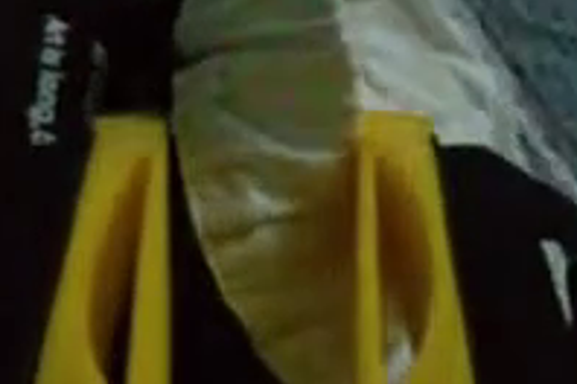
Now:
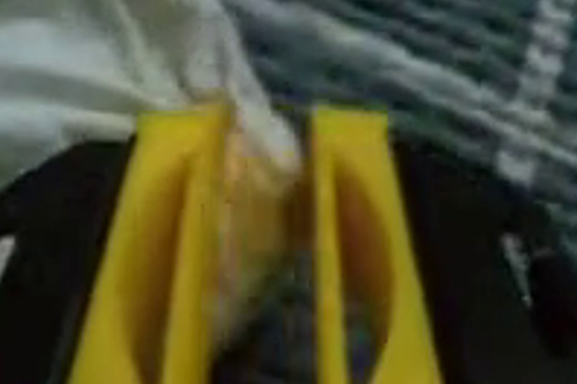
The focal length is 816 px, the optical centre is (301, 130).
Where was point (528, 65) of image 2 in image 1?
out of view
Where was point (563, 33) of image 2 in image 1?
out of view
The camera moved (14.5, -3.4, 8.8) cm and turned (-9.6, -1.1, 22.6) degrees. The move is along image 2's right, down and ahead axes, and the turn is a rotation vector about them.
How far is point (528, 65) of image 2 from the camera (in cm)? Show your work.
Same point in image 1: out of view, so can't triangulate
Depth ≈ 28.0 cm
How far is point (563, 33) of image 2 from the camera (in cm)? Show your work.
Same point in image 1: out of view, so can't triangulate
Depth ≈ 28.8 cm
